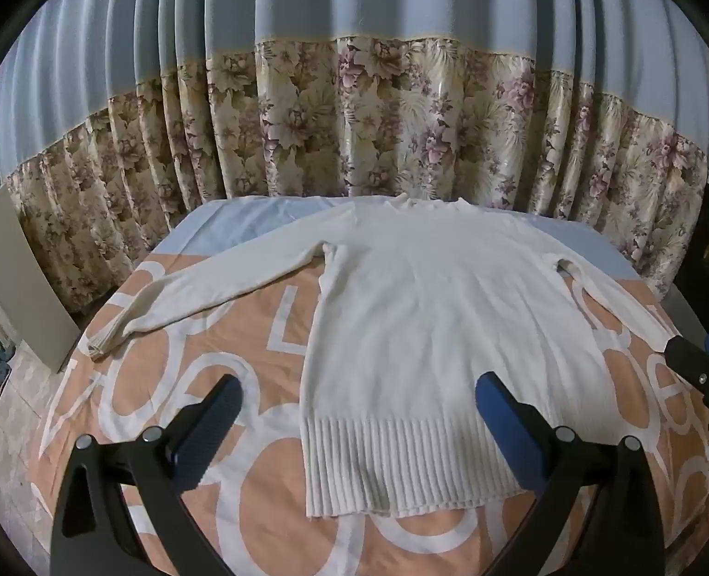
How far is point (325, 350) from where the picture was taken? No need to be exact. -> 29 centimeters
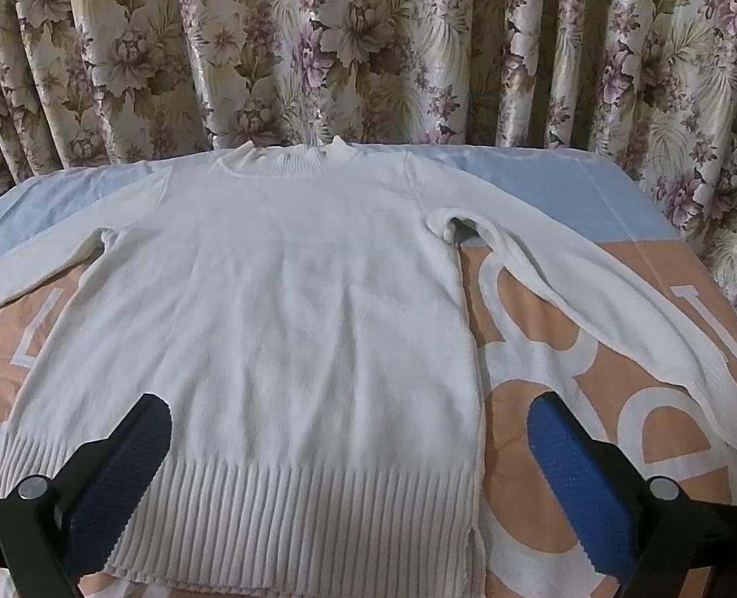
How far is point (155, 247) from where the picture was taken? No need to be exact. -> 42 centimeters
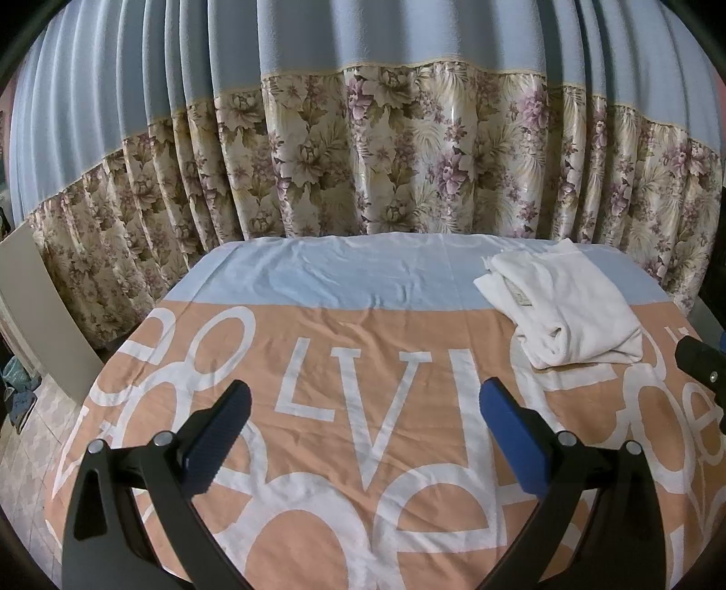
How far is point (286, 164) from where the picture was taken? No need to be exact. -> 62 centimeters
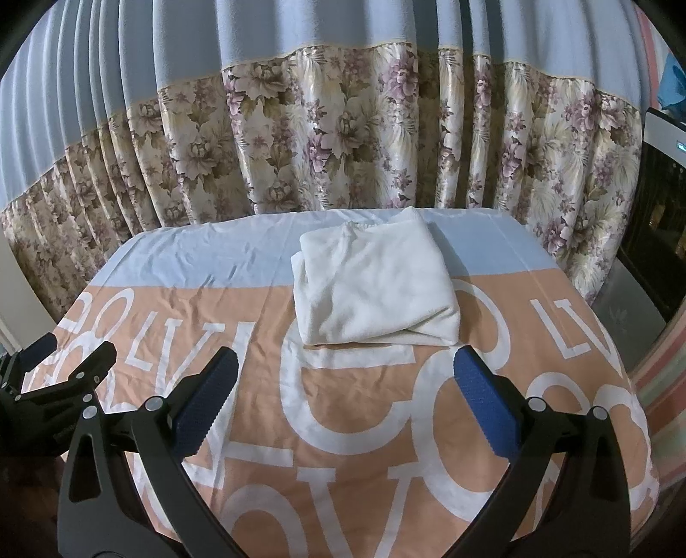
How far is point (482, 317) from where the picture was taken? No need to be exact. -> 31 centimeters
